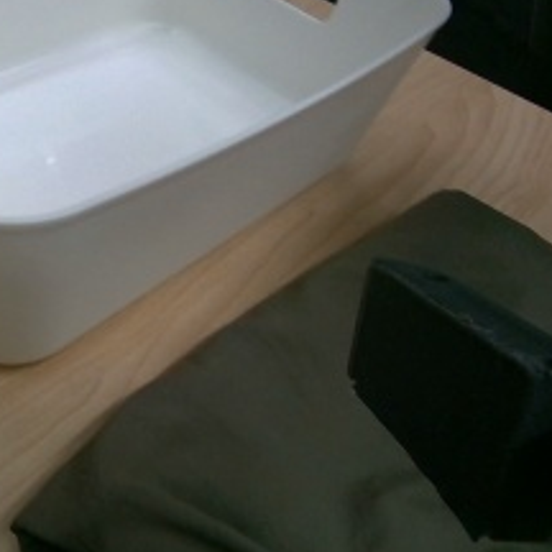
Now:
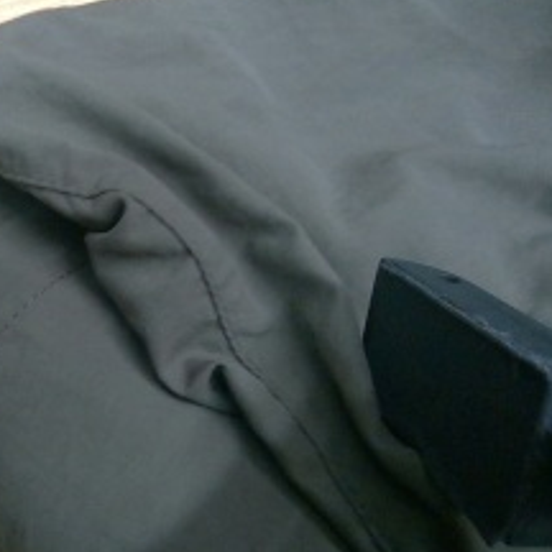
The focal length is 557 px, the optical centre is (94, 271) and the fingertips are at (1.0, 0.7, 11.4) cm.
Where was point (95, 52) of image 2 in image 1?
[153, 435]
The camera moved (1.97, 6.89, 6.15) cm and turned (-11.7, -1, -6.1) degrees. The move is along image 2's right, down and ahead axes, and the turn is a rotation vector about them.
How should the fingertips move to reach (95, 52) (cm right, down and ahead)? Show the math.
Same point in image 1: (153, 435)
Lens distortion: small
Without the rotation = (153, 435) rotated by (11.7, 1, 6.1) degrees = (149, 323)
Parallax in y = 323 - 52 = 271 px
Pixels from centre = 323 - 271 = 52 px
Depth = (focal length × move down - pixels from centre × move ahead) / parallax = (557 × 6.89 - 52 × 6.15) / 271 = (3837.73 - 319.8) / 271 = 3517.93 / 271 = 13.0 cm
Right of the camera = (x - centre x) × depth / focal length = (95 - 94) × 13.0 / 557 = 0.0 cm
Down from the camera = (y - centre y) × depth / focal length = (52 - 271) × 13.0 / 557 = -5.1 cm
Offset = (right, down, depth) - fingertips = (0.0, -5.1, 13.0) - (1.0, 0.7, 11.4) = (-1.0, -5.8, 1.6) cm
Would closing now pinch that exact spot? no
